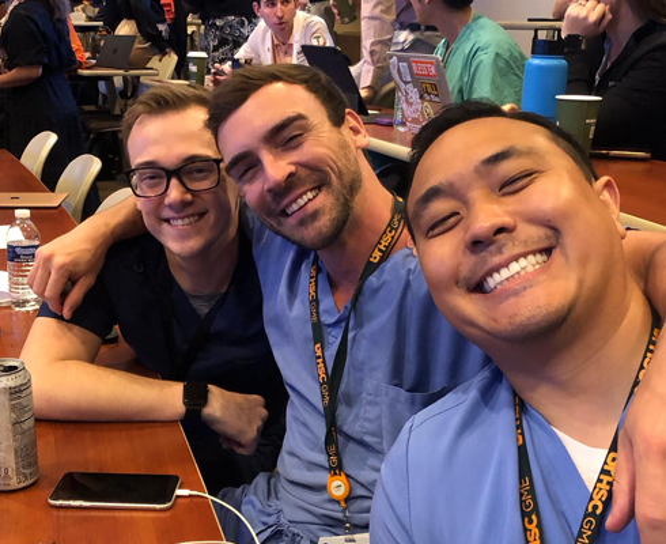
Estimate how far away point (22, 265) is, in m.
1.93
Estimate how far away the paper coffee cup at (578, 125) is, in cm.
187.8
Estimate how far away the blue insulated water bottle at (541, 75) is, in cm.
206.4
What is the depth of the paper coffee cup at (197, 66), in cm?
357.0
